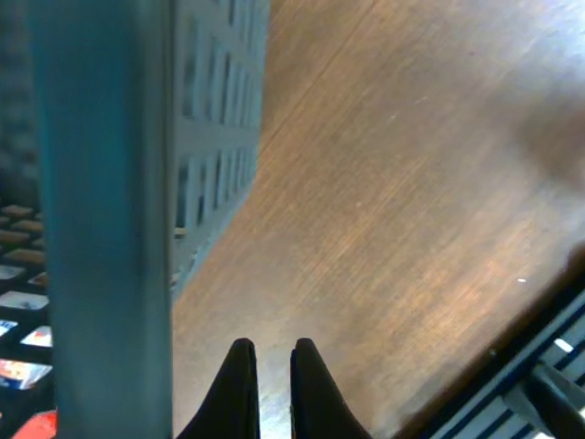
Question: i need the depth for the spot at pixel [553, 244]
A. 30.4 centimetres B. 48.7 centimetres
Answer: A

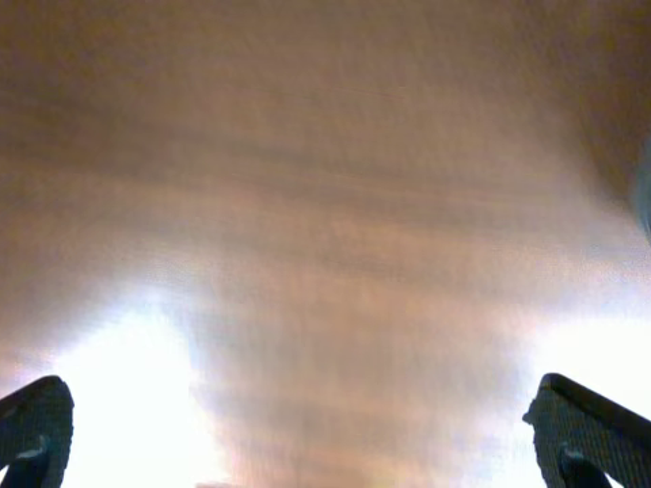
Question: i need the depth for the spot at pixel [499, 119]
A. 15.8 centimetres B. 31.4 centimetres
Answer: B

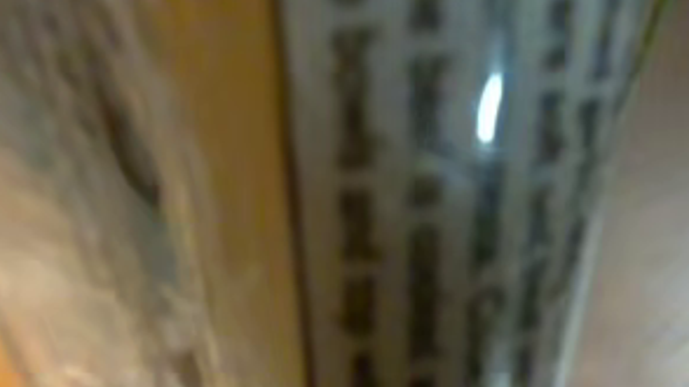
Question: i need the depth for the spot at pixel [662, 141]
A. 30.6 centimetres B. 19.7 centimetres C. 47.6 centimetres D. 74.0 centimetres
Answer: B

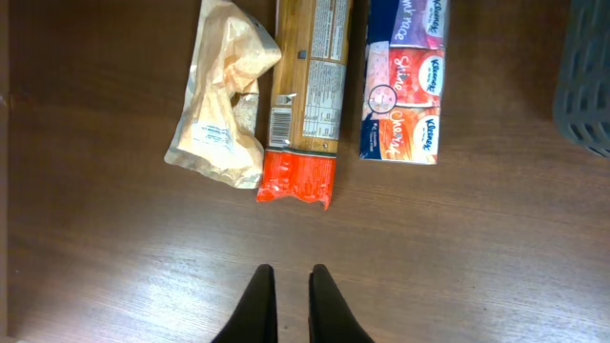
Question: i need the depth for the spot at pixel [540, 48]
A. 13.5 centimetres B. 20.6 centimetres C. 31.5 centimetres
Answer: C

